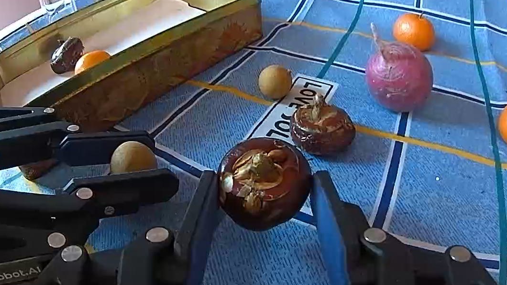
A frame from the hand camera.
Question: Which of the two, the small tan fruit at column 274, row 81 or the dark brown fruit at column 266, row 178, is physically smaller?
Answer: The small tan fruit.

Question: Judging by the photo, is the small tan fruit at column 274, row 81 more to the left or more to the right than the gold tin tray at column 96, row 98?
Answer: Right.

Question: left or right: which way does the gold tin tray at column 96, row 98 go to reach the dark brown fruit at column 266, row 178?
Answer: Right.

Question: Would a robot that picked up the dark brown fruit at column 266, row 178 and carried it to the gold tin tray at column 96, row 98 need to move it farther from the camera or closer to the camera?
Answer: Farther.

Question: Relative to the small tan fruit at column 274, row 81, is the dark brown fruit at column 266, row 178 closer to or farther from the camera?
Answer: Closer.

